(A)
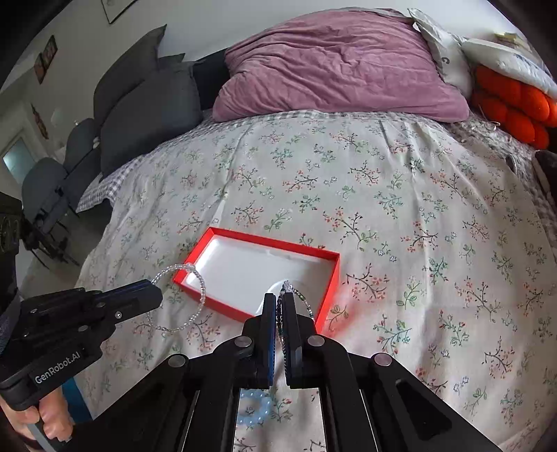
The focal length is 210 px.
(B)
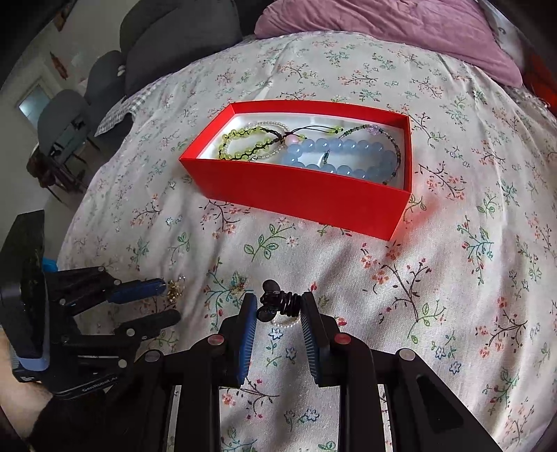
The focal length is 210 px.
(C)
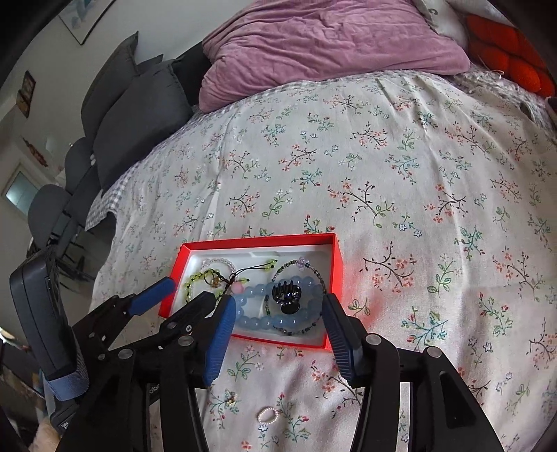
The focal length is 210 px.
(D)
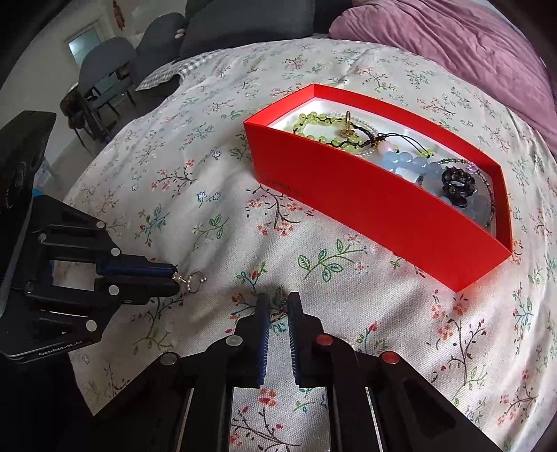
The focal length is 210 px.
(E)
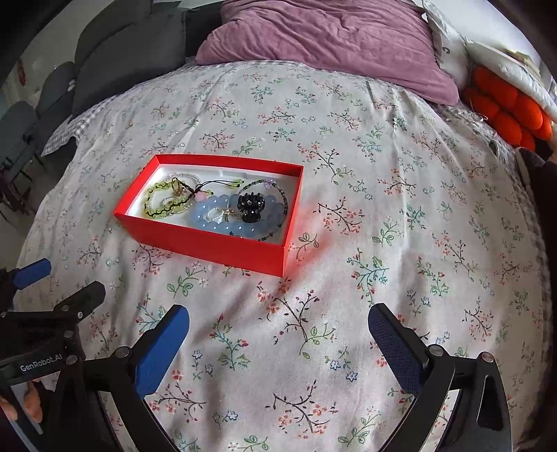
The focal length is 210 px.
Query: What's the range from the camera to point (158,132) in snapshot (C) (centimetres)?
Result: 64.8 centimetres
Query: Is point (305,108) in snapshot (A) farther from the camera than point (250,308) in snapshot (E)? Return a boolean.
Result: true
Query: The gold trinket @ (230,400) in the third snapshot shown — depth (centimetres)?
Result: 17.7 centimetres
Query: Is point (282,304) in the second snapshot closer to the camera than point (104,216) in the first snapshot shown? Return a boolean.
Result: true
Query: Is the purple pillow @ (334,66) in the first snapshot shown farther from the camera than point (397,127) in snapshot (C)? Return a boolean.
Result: true
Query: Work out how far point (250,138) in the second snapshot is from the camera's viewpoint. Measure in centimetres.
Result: 17.7 centimetres
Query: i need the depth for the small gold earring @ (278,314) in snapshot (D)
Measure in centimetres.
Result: 12.0 centimetres
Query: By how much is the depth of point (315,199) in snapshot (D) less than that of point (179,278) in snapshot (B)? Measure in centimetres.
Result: 3.6 centimetres
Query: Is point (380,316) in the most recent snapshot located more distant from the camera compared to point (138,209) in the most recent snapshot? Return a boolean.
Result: false
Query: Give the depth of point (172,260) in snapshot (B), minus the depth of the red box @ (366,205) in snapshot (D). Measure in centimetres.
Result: 7.2 centimetres
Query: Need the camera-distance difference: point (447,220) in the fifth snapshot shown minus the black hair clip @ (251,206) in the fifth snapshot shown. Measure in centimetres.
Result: 4.3 centimetres
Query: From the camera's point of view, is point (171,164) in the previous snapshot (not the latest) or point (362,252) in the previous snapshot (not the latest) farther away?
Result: point (171,164) in the previous snapshot (not the latest)
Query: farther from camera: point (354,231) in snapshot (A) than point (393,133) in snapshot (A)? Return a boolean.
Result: false
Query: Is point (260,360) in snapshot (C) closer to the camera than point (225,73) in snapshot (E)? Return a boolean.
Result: true
